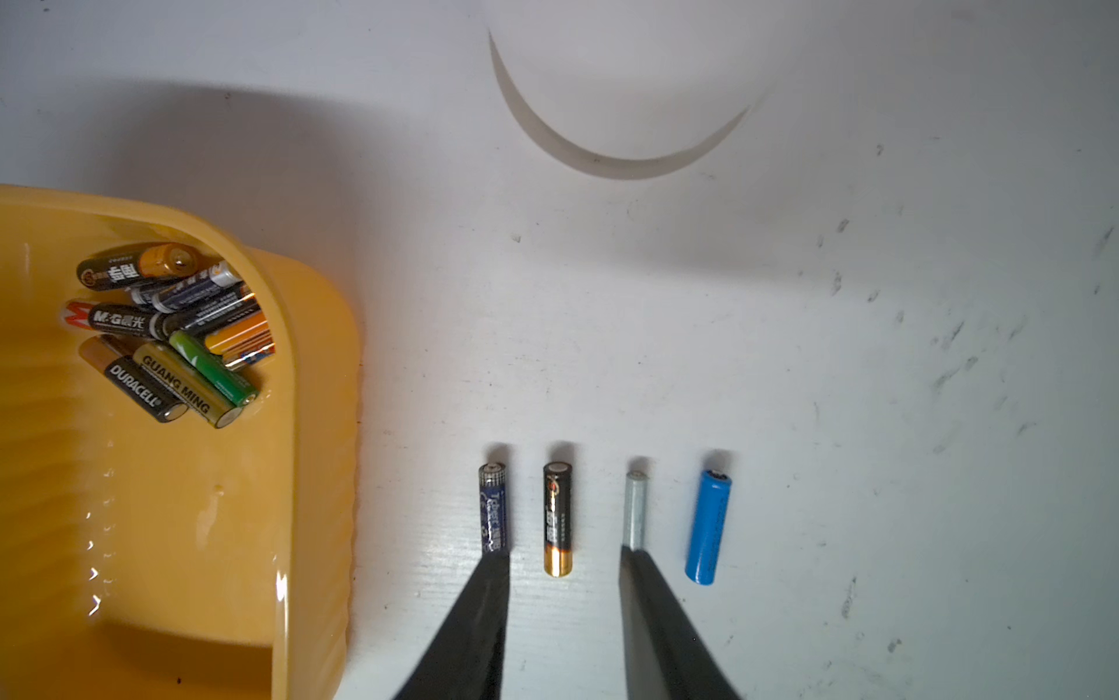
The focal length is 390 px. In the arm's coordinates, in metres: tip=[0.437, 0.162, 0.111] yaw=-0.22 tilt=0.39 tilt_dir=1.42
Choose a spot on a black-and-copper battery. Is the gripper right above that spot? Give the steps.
Black-and-copper battery: at (557, 470)
Going straight down, the gripper lands at: (566, 441)
Error right in the image ≈ -0.004 m
Error up in the image ≈ -0.010 m
Image right, in the arm's axes = (cos(yaw), sin(yaw)) = (cos(-0.22), sin(-0.22)) = (0.976, -0.218)
Image up, in the arm's axes = (-sin(yaw), cos(yaw)) = (0.218, 0.976)
Move = error right × image right + error up × image up = -0.004 × (0.976, -0.218) + (-0.010) × (0.218, 0.976) = (-0.006, -0.009) m
Goal = tip + move = (0.437, 0.162) + (-0.006, -0.009) = (0.431, 0.153) m
Distance to move = √((-0.006)² + (-0.009)²) = 0.011 m
Lined up (within 0.02 m)? 0.011 < 0.02, so yes
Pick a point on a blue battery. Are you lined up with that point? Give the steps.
Blue battery: at (713, 499)
Going straight down, the gripper lands at: (566, 441)
Error right in the image ≈ 0.068 m
Error up in the image ≈ -0.022 m
Image right, in the arm's axes = (cos(yaw), sin(yaw)) = (cos(-0.22), sin(-0.22)) = (0.976, -0.218)
Image up, in the arm's axes = (-sin(yaw), cos(yaw)) = (0.218, 0.976)
Move = error right × image right + error up × image up = 0.068 × (0.976, -0.218) + (-0.022) × (0.218, 0.976) = (0.062, -0.036) m
Goal = tip + move = (0.437, 0.162) + (0.062, -0.036) = (0.499, 0.126) m
Distance to move = √(0.062² + (-0.036)²) = 0.072 m
Lined up (within 0.02 m)? 0.072 ≥ 0.02, so no
